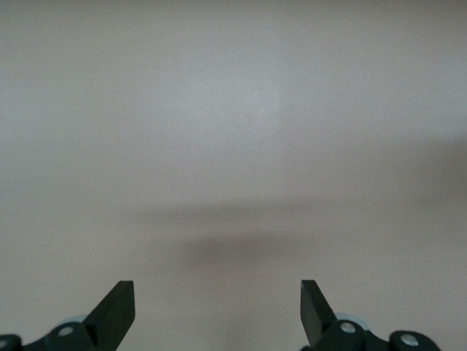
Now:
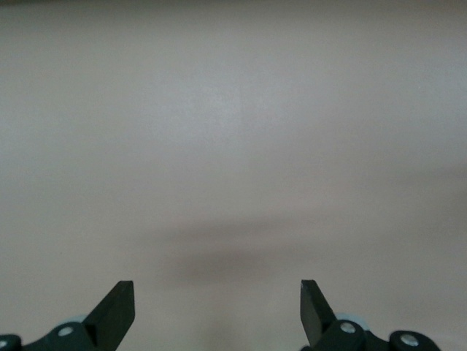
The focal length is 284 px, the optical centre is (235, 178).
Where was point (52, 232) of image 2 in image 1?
[55, 238]
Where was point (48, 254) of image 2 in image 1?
[49, 262]
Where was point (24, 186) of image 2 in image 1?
[24, 184]
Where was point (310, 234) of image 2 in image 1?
[348, 256]
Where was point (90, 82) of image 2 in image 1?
[105, 68]
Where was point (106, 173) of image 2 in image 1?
[119, 174]
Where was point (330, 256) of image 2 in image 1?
[369, 282]
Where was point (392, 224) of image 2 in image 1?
[444, 251]
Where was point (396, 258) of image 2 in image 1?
[445, 289]
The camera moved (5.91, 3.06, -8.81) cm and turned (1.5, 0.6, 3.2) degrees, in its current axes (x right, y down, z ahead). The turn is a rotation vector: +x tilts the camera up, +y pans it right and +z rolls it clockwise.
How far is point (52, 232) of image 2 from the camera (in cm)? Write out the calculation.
Match in image 1: (55, 238)
Lens distortion: small
Corrected for the turn = (55, 238) rotated by (-1.5, -0.6, -3.2) degrees = (54, 256)
Shift in y = 256 − 232 = 24 px
Pixels from centre = 256 − 178 = 78 px
Depth = (focal length × move down − pixels from centre × move ahead) ÷ shift = (284 × 3.06 − 78 × (-8.81)) ÷ 24 = (869.04 − (-687.18)) ÷ 24 = 1556.22 ÷ 24 = 64.8 cm
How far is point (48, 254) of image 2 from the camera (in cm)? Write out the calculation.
Match in image 1: (49, 262)
Lens distortion: small
Corrected for the turn = (49, 262) rotated by (-1.5, -0.6, -3.2) degrees = (48, 281)
Shift in y = 281 − 254 = 27 px
Pixels from centre = 281 − 178 = 103 px
Depth = (focal length × move down − pixels from centre × move ahead) ÷ shift = (284 × 3.06 − 103 × (-8.81)) ÷ 27 = (869.04 − (-907.43)) ÷ 27 = 1776.47 ÷ 27 = 65.8 cm
